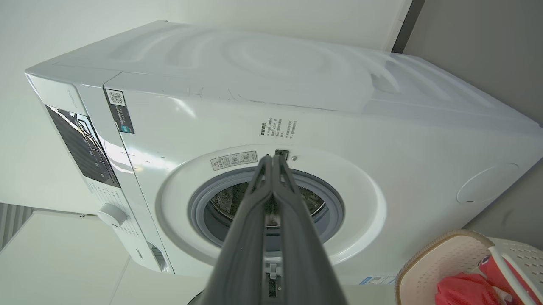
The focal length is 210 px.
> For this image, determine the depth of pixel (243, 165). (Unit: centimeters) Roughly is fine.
36 cm
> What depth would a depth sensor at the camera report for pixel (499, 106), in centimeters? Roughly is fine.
40 cm
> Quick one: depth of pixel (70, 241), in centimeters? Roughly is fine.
109 cm
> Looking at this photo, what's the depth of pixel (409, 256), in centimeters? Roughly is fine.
55 cm
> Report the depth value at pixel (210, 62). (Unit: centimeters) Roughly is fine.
36 cm
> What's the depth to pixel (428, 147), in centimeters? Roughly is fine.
31 cm
